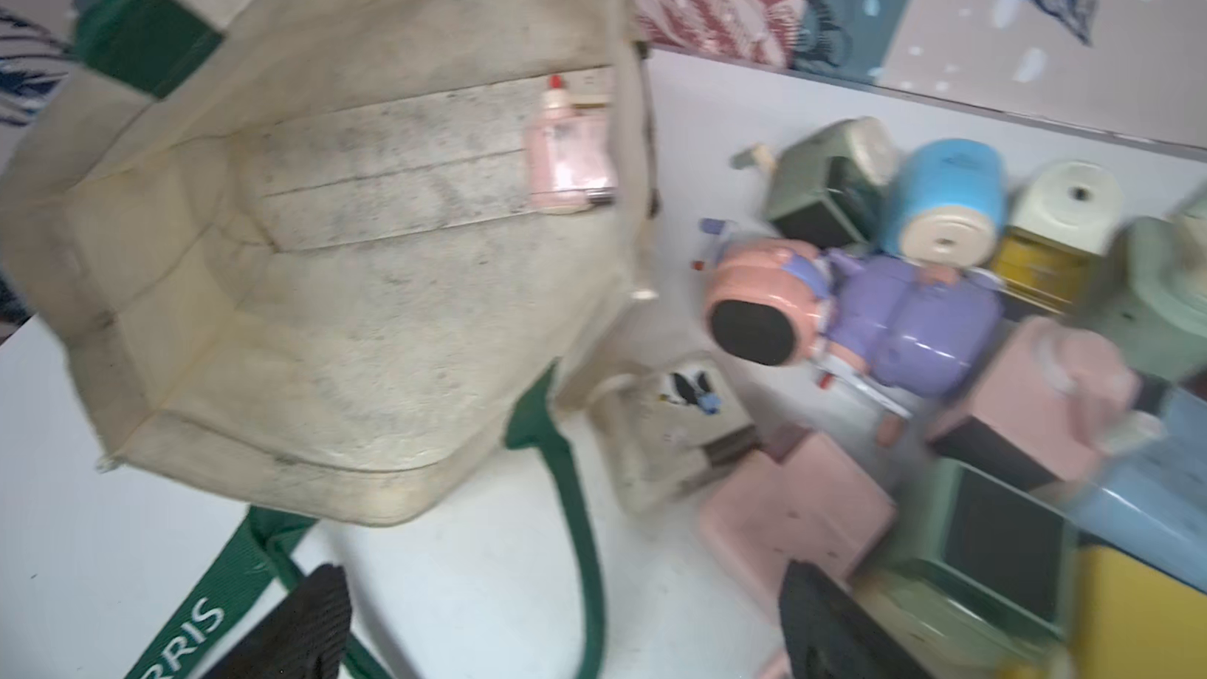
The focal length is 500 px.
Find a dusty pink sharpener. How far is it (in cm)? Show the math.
Pixel: (803, 508)
Edges: (735, 578), (852, 461)
Apparent size = sqrt((852 - 735)^2 + (578 - 461)^2) = 165 px
Physical size: about 8.3 cm
Depth = focal length * physical size / apparent size = 500 * 8.3 / 165 = 25.2 cm
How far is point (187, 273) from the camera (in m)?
0.298
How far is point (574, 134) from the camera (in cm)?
37.0
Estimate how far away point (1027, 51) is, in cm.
43.6
